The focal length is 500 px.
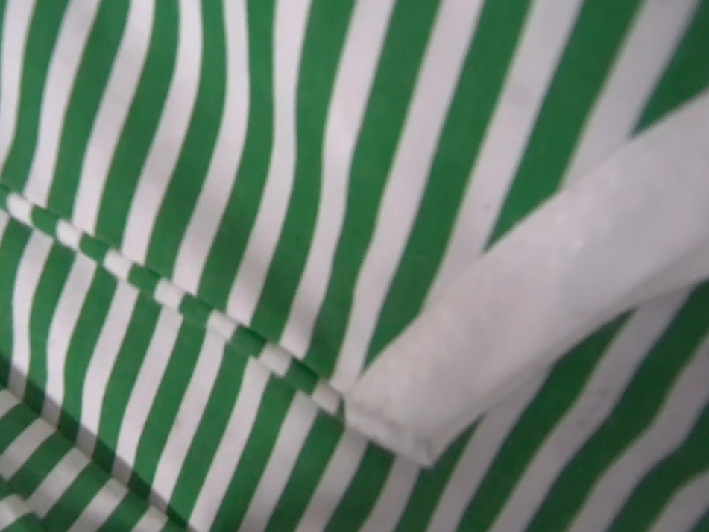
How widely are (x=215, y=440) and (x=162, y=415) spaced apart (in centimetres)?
1.1

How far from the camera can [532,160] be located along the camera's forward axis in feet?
0.23

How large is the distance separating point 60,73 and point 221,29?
29 millimetres

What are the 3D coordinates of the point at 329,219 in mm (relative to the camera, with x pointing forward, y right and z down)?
(76, -4, -6)

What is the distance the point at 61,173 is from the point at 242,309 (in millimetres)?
39

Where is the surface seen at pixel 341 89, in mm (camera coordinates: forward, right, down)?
(72, -3, -22)

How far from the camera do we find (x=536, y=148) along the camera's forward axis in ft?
0.23

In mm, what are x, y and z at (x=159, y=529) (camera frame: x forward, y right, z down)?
(87, -37, 47)

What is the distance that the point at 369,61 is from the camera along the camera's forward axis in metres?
0.07

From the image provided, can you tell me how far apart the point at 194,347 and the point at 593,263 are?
0.06 m

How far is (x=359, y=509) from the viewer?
86mm

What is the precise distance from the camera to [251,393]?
0.08 meters

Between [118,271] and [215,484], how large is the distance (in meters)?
0.04

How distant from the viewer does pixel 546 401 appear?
0.264ft

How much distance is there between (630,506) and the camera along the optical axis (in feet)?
0.27

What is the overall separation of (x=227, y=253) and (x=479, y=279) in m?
0.04

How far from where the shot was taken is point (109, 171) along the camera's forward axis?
0.08m

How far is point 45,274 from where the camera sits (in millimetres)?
84
